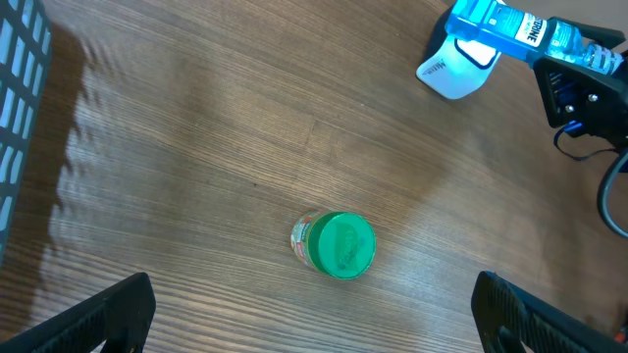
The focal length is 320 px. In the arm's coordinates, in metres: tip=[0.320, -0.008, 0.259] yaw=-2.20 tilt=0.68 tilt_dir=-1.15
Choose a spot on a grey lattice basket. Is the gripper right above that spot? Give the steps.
Grey lattice basket: pixel (25, 23)
Where the gripper would land: (217, 234)
Gap right in the picture ≈ -0.147 m
Gap up in the picture ≈ 0.153 m
Picture right, in the arm's axes = (cos(yaw), sin(yaw)) = (cos(-2.20), sin(-2.20)) = (-0.589, -0.808)
Picture up, in the arm's axes = (-sin(yaw), cos(yaw)) = (0.808, -0.589)
Move = gap right · picture right + gap up · picture up = -0.147 · (-0.589, -0.808) + 0.153 · (0.808, -0.589) = (0.210, 0.029) m
New position = tip + move = (0.320, -0.008) + (0.210, 0.029) = (0.530, 0.021) m
Distance to move = √(0.210² + 0.029²) = 0.212 m
Lined up (within 0.02 m)? 0.212 ≥ 0.02, so no
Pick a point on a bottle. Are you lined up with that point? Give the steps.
Bottle: pixel (528, 37)
Where the gripper would land: (217, 234)
Gap right in the picture ≈ 0.282 m
Gap up in the picture ≈ 0.208 m
Picture right, in the arm's axes = (cos(yaw), sin(yaw)) = (cos(-2.20), sin(-2.20)) = (-0.589, -0.808)
Picture up, in the arm's axes = (-sin(yaw), cos(yaw)) = (0.808, -0.589)
Move = gap right · picture right + gap up · picture up = 0.282 · (-0.589, -0.808) + 0.208 · (0.808, -0.589) = (0.002, -0.350) m
New position = tip + move = (0.320, -0.008) + (0.002, -0.350) = (0.322, -0.358) m
Distance to move = √(0.002² + (-0.350)²) = 0.350 m
Lined up (within 0.02 m)? 0.350 ≥ 0.02, so no
